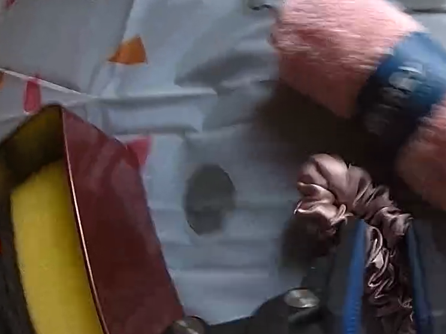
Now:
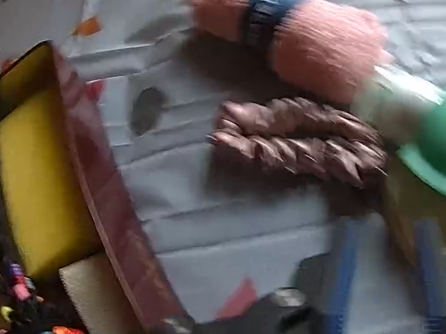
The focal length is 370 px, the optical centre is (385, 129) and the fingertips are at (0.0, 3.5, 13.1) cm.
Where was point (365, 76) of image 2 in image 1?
out of view
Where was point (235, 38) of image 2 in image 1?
[347, 113]
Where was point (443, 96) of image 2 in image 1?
out of view
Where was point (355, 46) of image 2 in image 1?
out of view
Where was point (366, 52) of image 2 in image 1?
out of view
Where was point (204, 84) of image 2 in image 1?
[291, 175]
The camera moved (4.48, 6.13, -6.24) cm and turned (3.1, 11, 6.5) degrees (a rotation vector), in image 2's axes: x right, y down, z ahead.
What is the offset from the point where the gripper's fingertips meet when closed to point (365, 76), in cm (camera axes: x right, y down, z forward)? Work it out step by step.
Same point in image 1: out of view, so can't triangulate
Depth by eye ≈ 19.2 cm
Right of the camera = (x − centre x) × depth ÷ focal length = (365 − 385) × 19.2 ÷ 370 = -1.0 cm
Down from the camera = (y − centre y) × depth ÷ focal length = (76 − 129) × 19.2 ÷ 370 = -2.8 cm
From the fingertips = (right, down, depth) − fingertips = (-1.0, -2.8, 19.2) − (0.0, 3.5, 13.1) = (-1.0, -6.3, 6.1) cm
Between the fingers? no
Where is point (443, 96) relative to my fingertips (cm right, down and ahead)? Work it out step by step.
Same point in image 1: out of view, so can't triangulate
Depth by eye ≈ 18.1 cm
Right of the camera = (x − centre x) × depth ÷ focal length = (443 − 385) × 18.1 ÷ 370 = 2.8 cm
Down from the camera = (y − centre y) × depth ÷ focal length = (96 − 129) × 18.1 ÷ 370 = -1.6 cm
From the fingertips = (right, down, depth) − fingertips = (2.8, -1.6, 18.1) − (0.0, 3.5, 13.1) = (2.8, -5.1, 5.0) cm
Between the fingers? no
